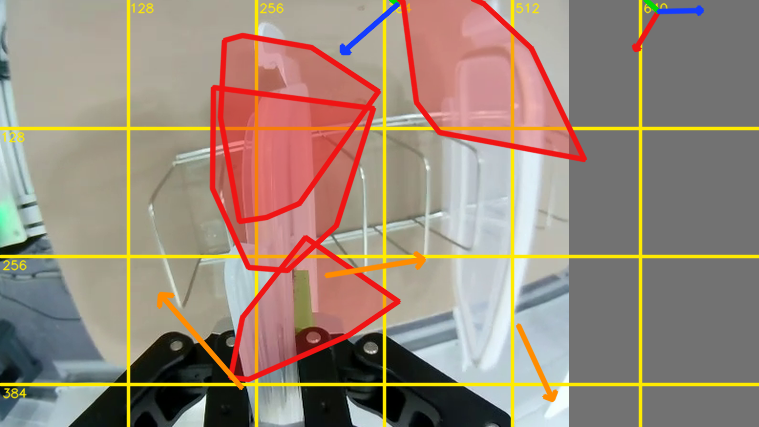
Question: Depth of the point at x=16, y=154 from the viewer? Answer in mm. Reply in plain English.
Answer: Its depth is about 369 mm.

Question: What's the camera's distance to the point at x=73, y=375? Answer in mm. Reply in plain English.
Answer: Depth: 1362 mm.

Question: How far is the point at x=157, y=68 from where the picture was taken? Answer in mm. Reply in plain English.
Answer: Roughly 233 mm.

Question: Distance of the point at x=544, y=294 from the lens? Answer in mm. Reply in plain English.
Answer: Roughly 1517 mm.

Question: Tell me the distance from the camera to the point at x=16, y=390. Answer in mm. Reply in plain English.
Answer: It's 1162 mm away.

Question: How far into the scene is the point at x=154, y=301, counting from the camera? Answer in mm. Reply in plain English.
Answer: Close to 299 mm.

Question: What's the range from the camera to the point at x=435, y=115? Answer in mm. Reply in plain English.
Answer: Roughly 268 mm.

